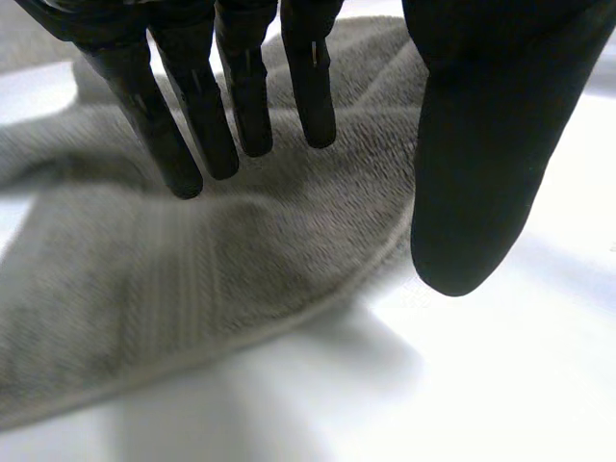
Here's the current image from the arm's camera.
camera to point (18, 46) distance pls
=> Along the camera's viewing axis, point (18, 46) is 548 millimeters out.
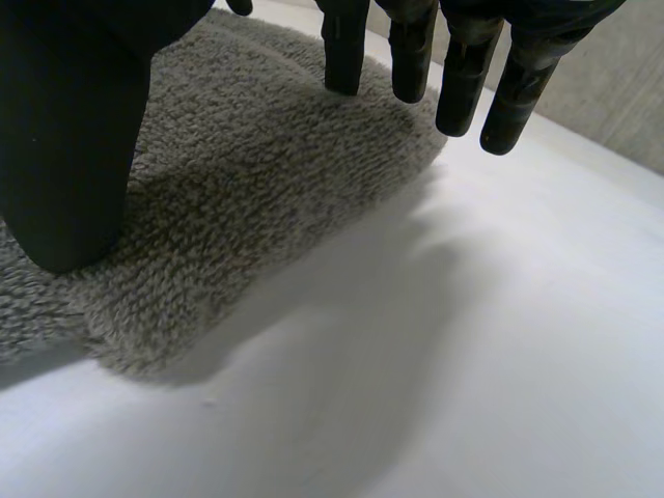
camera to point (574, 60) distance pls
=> Along the camera's viewing axis, point (574, 60) is 522 millimeters out.
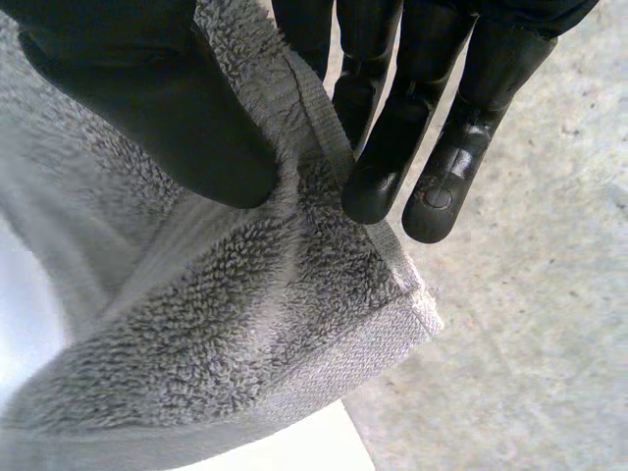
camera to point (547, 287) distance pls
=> Along the camera's viewing axis, point (547, 287) is 601 millimeters out.
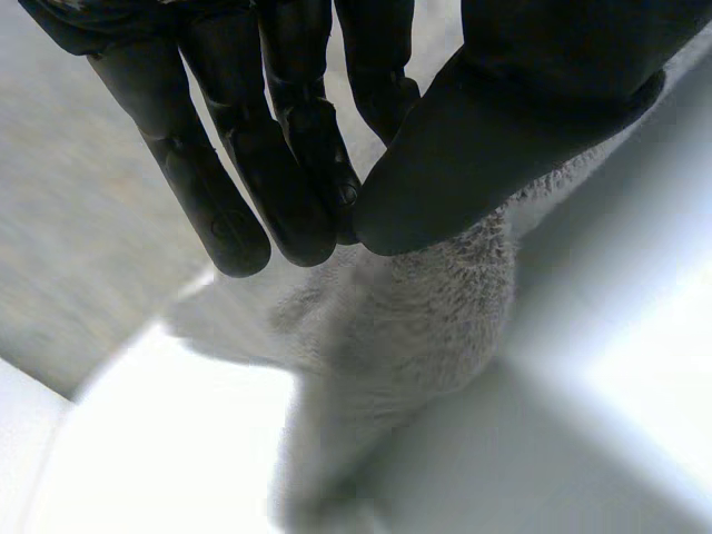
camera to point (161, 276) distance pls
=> Along the camera's viewing axis, point (161, 276) is 608 millimeters out.
